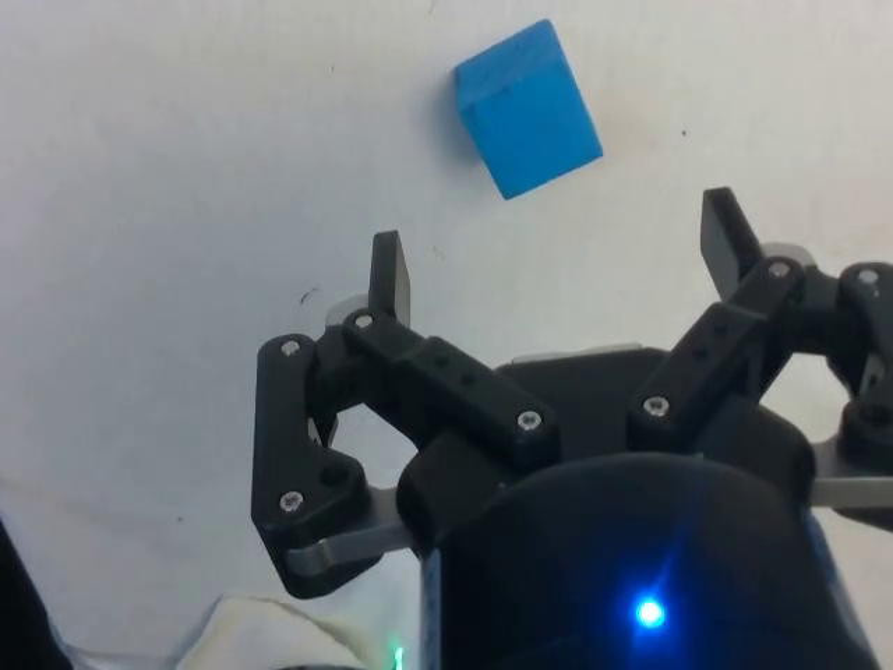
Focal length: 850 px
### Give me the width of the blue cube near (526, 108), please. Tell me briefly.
About 0.049m, judging by the image.

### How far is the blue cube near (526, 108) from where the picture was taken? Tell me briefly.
Maybe 0.359m.

